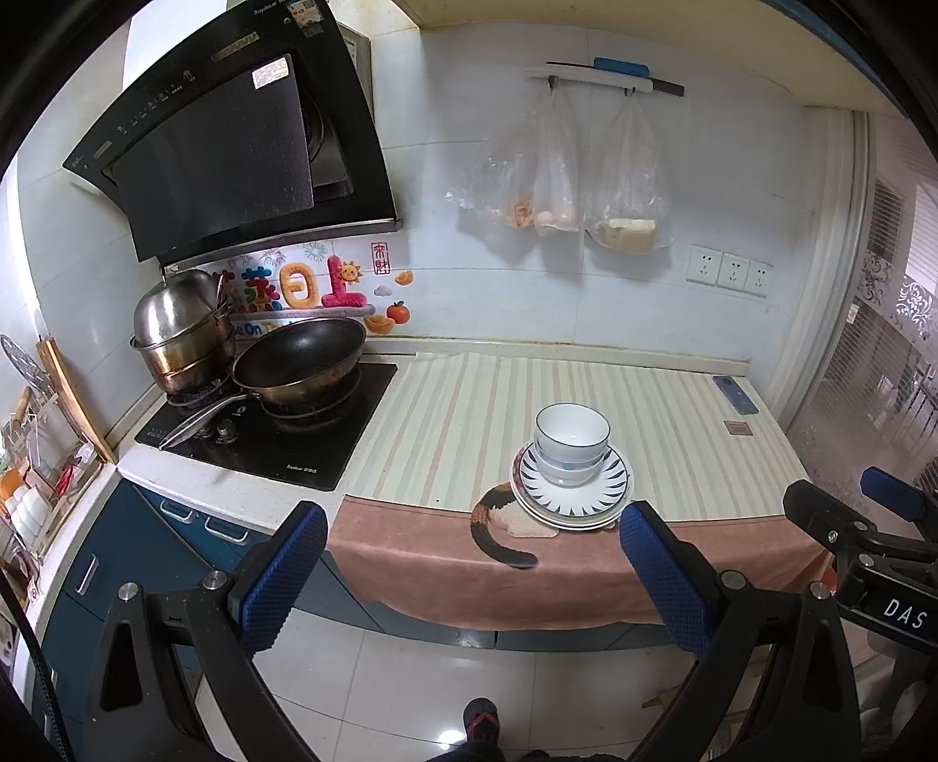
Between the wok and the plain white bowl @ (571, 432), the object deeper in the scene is the wok.
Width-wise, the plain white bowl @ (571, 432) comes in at 11.2 cm.
